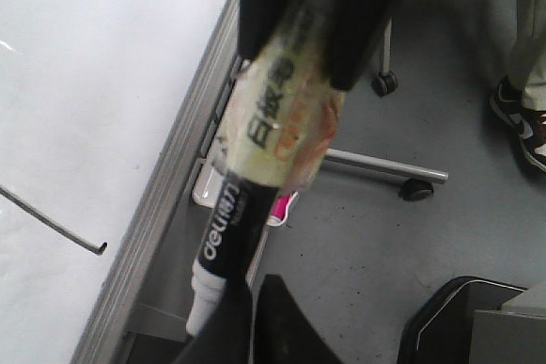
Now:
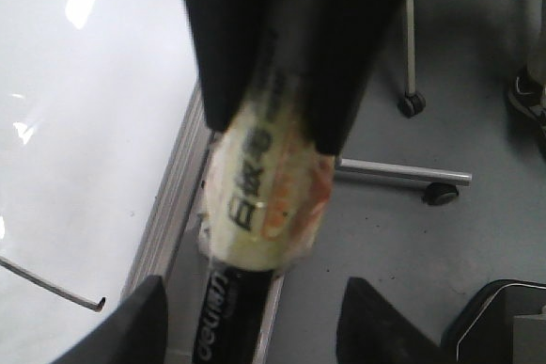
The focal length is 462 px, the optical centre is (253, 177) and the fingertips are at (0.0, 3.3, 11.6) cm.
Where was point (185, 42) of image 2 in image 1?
[197, 7]
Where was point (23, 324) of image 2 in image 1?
[28, 259]
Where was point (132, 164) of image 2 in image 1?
[140, 119]
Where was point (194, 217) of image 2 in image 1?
[192, 179]
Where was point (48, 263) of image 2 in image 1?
[55, 204]
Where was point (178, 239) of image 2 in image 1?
[178, 195]
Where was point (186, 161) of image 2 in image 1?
[192, 121]
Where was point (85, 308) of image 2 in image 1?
[87, 250]
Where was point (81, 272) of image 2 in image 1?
[85, 216]
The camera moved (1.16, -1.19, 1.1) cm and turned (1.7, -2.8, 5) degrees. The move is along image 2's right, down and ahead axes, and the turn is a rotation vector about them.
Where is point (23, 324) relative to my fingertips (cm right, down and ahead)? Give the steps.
Match in image 1: (28, 259)
Lens distortion: small
With the camera's turn undone = (28, 259) rotated by (-1.7, 2.8, -5) degrees = (62, 289)
Disparity in x = 62 - 23 = 39 px
Pixels from centre = 62 - 253 = -191 px
Depth = (focal length × move right - pixels from centre × move ahead) / disparity = (462 × 1.16 - (-191) × 1.1) / 39 = (535.92 - (-210.1)) / 39 = 746.02 / 39 = 19.1 cm
Right of the camera = (x - centre x) × depth / focal length = (23 - 253) × 19.1 / 462 = -9.5 cm
Down from the camera = (y - centre y) × depth / focal length = (324 - 177) × 19.1 / 462 = 6.1 cm
From the fingertips = (right, down, depth) - fingertips = (-9.5, 6.1, 19.1) - (0.0, 3.3, 11.6) = (-9.5, 2.8, 7.5) cm
Would closing now pinch that exact spot? no
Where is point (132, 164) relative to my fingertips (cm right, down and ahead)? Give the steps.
Match in image 1: (140, 119)
Lens distortion: small
With the camera's turn undone = (140, 119) rotated by (-1.7, 2.8, -5) degrees = (160, 142)
Disparity in x = 160 - 132 = 28 px
Pixels from centre = 160 - 253 = -93 px
Depth = (focal length × move right - pixels from centre × move ahead) / disparity = (462 × 1.16 - (-93) × 1.1) / 28 = (535.92 - (-102.3)) / 28 = 638.22 / 28 = 22.8 cm
Right of the camera = (x - centre x) × depth / focal length = (132 - 253) × 22.8 / 462 = -6.0 cm
Down from the camera = (y - centre y) × depth / focal length = (164 - 177) × 22.8 / 462 = -0.6 cm
From the fingertips = (right, down, depth) - fingertips = (-6.0, -0.6, 22.8) - (0.0, 3.3, 11.6) = (-6.0, -3.9, 11.2) cm
Would closing now pinch that exact spot? no
